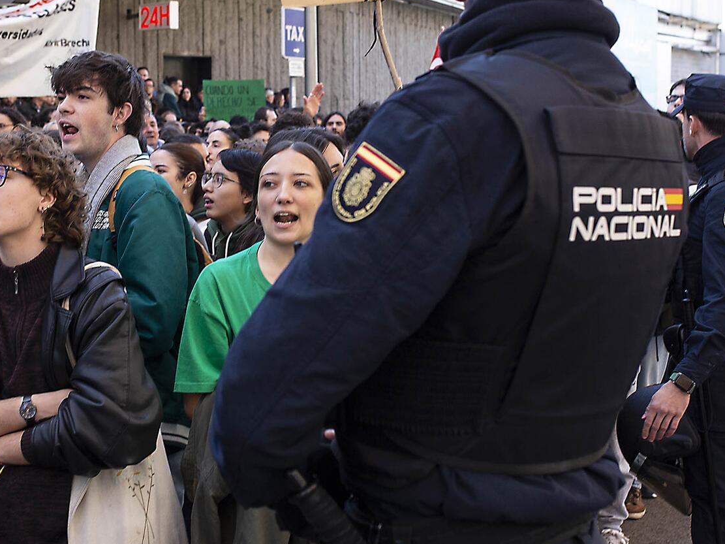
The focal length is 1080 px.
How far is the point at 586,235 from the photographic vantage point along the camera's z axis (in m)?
1.82

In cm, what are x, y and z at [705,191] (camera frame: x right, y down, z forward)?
(138, -33, 445)

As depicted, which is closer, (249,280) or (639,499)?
(249,280)

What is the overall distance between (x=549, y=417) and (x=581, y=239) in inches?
12.4

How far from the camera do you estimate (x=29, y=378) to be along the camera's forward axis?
3061mm

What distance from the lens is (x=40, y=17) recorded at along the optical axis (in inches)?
356

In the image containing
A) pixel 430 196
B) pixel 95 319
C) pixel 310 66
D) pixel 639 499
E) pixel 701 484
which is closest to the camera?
pixel 430 196

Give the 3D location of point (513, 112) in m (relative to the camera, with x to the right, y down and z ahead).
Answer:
(0.24, -0.26, 1.75)

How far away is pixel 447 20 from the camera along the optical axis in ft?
87.8

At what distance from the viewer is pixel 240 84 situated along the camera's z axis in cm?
1221

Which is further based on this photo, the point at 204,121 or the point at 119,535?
the point at 204,121

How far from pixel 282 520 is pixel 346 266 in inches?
22.0

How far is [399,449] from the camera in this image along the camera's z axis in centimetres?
189

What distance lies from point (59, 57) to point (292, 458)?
8.20 meters

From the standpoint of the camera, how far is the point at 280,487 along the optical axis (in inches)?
73.0

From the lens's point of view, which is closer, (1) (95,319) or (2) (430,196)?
(2) (430,196)

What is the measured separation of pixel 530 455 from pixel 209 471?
1.48m

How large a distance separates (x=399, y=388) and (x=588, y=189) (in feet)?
1.52

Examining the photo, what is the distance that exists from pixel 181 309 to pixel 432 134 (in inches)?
82.4

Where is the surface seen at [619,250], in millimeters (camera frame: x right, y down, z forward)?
(443, -38, 1897)

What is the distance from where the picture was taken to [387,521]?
76.3 inches

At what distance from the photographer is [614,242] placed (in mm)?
1884

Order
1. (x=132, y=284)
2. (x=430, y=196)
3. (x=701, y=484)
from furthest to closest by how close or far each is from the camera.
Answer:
(x=701, y=484) > (x=132, y=284) > (x=430, y=196)
